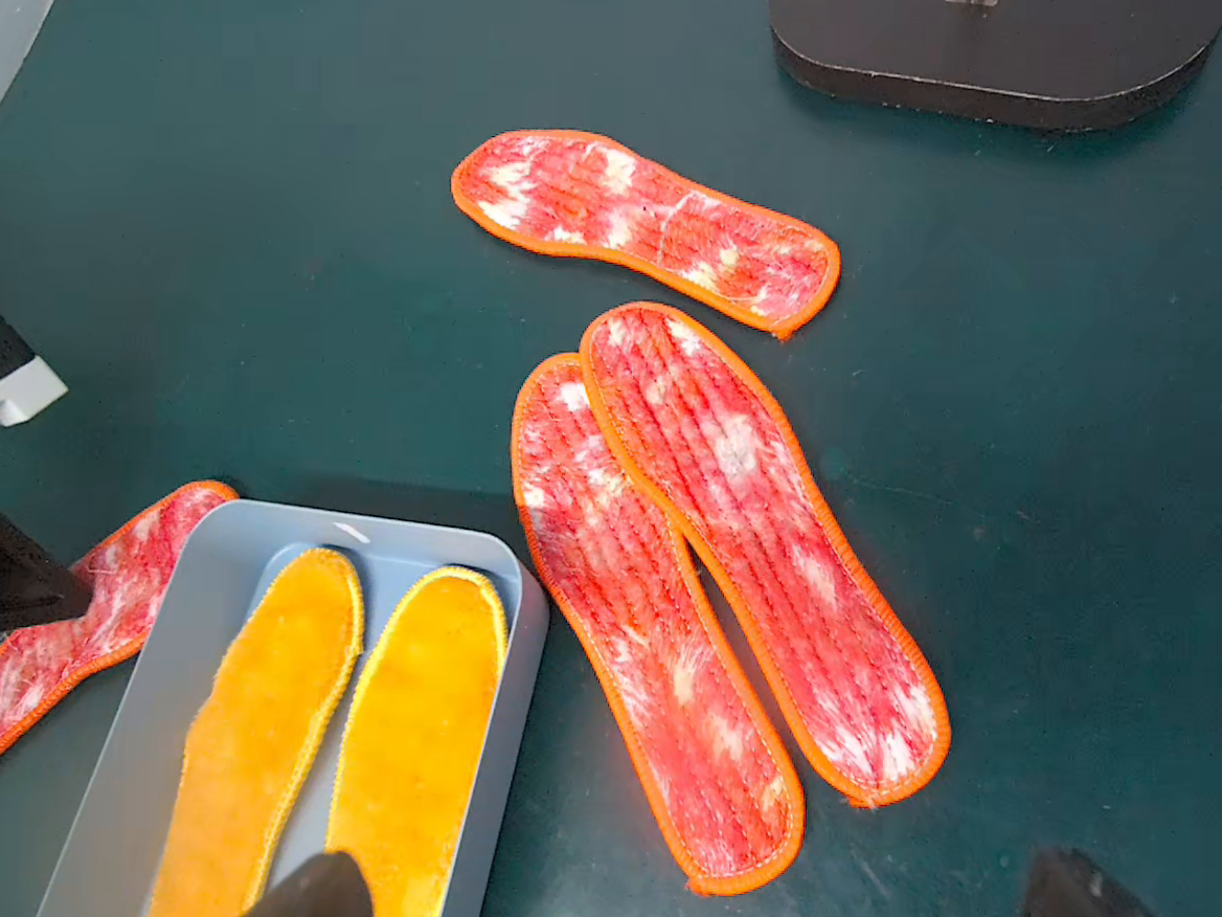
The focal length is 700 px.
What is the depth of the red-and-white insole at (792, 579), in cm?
30.1
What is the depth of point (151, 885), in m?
0.330
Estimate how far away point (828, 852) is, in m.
0.263
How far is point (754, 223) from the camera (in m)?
0.360
